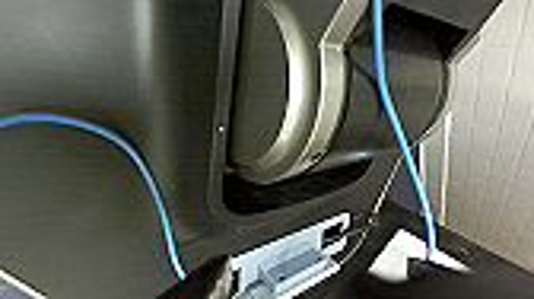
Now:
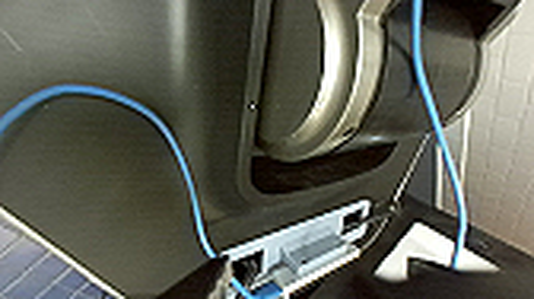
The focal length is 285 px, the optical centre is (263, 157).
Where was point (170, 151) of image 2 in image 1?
[138, 173]
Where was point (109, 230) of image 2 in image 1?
[74, 257]
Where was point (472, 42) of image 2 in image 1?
[439, 64]
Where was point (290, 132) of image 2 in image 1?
[262, 154]
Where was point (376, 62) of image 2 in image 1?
[340, 89]
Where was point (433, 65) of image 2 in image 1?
[400, 87]
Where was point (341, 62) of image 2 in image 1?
[306, 87]
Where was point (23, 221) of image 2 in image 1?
out of view
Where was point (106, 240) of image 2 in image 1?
[71, 267]
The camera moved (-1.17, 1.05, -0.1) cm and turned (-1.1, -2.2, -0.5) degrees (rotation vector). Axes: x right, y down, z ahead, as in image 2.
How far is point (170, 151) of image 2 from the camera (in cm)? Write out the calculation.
In image 1: (138, 173)
Lens distortion: small
Without the rotation = (138, 173) rotated by (1.1, 2.2, 0.5) degrees = (151, 166)
Shift in x = 151 - 170 = -19 px
Pixels from centre = 151 - 263 = -112 px
Depth = (focal length * move right - pixels from centre * move ahead) / shift = (285 * (-1.17) - (-112) * (-0.1)) / (-19) = (-333.45 - 11.2) / (-19) = -344.65 / (-19) = 18.1 cm
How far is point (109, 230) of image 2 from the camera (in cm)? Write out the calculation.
In image 1: (74, 257)
Lens distortion: small
Without the rotation = (74, 257) rotated by (1.1, 2.2, 0.5) degrees = (90, 247)
Shift in x = 90 - 109 = -19 px
Pixels from centre = 90 - 263 = -173 px
Depth = (focal length * move right - pixels from centre * move ahead) / shift = (285 * (-1.17) - (-173) * (-0.1)) / (-19) = (-333.45 - 17.3) / (-19) = -350.75 / (-19) = 18.5 cm
